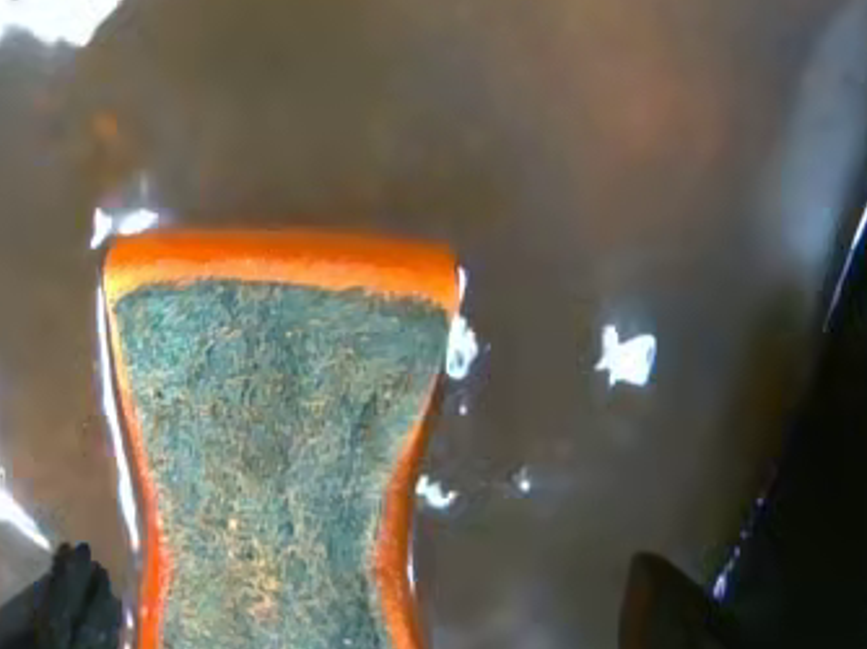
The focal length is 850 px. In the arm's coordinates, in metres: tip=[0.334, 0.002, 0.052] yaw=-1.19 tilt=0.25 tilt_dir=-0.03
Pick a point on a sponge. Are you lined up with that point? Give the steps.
Sponge: at (276, 325)
Going straight down, the gripper lands at: (330, 416)
Gap right in the image ~ -0.009 m
Gap up in the image ~ 0.025 m
Image right, in the arm's axes = (cos(yaw), sin(yaw)) = (cos(-1.19), sin(-1.19)) = (0.372, -0.928)
Image up, in the arm's axes = (-sin(yaw), cos(yaw)) = (0.928, 0.372)
Move = gap right * image right + gap up * image up = -0.009 * (0.372, -0.928) + 0.025 * (0.928, 0.372) = (0.020, 0.018) m
Target = tip + move = (0.334, 0.002) + (0.020, 0.018) = (0.354, 0.020) m
Length of the move = sqrt(0.020**2 + 0.018**2) = 0.027 m
Lined up (within 0.02 m)? 0.027 >= 0.02, so no
